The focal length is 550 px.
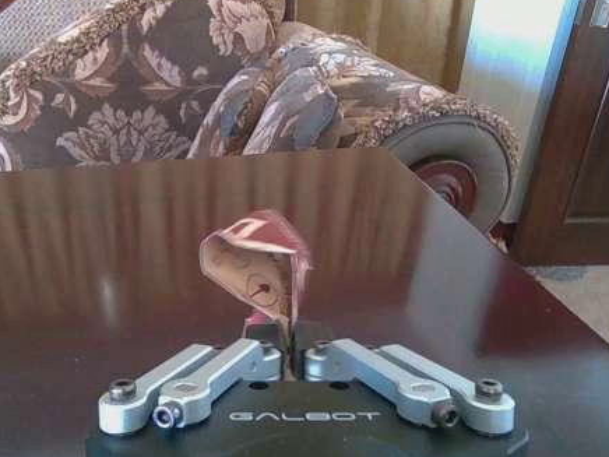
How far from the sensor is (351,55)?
1213mm

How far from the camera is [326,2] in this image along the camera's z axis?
85.62 inches

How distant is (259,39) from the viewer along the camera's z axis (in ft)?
4.317

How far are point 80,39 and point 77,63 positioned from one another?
0.057 meters

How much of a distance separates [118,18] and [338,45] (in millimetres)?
522

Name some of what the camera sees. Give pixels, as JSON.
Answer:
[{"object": "small crumpled reddish wrapper", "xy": [257, 266]}, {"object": "tabletop", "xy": [99, 260]}]

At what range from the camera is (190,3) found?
1239mm

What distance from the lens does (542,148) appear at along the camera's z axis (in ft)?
5.533

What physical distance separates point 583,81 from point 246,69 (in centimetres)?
97.6

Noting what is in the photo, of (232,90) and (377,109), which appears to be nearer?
(377,109)

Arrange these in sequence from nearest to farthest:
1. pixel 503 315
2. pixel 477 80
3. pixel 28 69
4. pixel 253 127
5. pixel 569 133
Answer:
pixel 503 315 → pixel 253 127 → pixel 28 69 → pixel 569 133 → pixel 477 80

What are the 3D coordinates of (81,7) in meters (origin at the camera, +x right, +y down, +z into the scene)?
(-0.568, -0.564, 1.327)

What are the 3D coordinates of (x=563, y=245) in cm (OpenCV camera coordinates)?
(84.0, 5.3, 185.1)

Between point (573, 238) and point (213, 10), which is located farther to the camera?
point (573, 238)

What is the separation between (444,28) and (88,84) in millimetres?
1676

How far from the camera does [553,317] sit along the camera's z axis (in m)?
0.322

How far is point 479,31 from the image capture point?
1.939 m

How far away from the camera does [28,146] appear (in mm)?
1203
